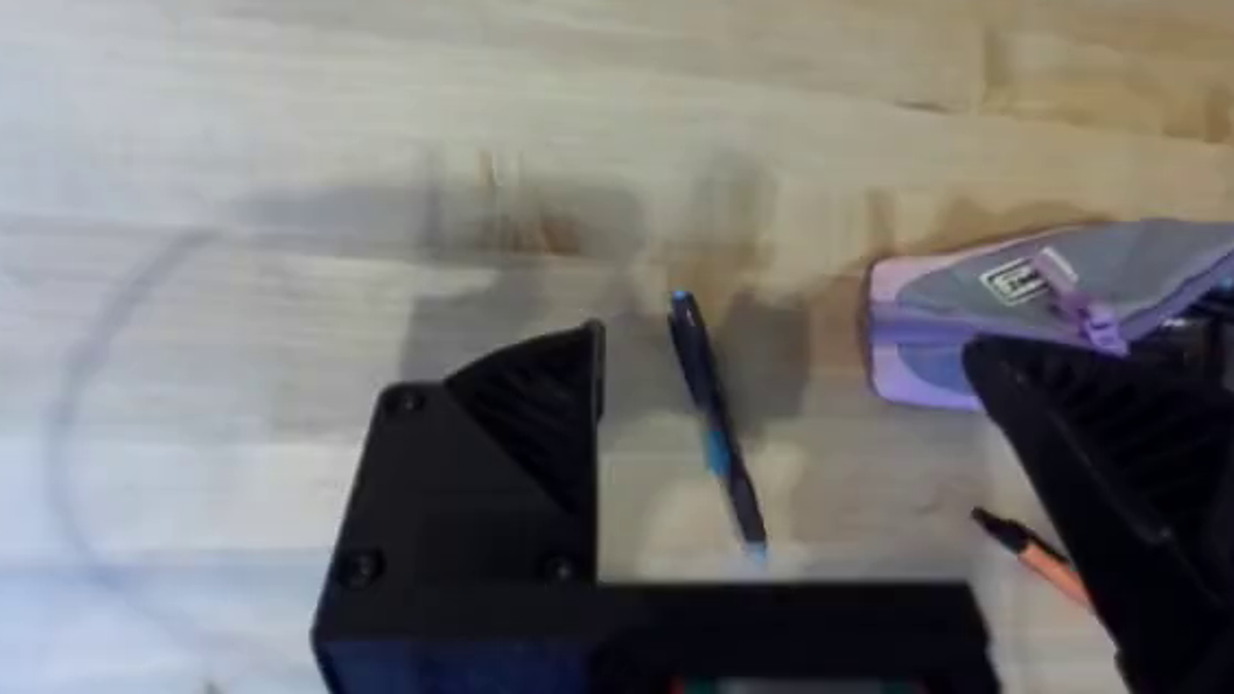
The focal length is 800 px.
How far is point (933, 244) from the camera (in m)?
0.42
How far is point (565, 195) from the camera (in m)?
0.37
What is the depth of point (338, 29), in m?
0.35
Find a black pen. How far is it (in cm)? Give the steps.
Pixel: (714, 417)
Edges: (677, 293), (755, 555)
Apparent size = √((755 - 677)² + (555 - 293)²) = 273 px
Physical size ≈ 13.5 cm
Depth = focal length × physical size / apparent size = 800 × 13.5 / 273 = 39.6 cm
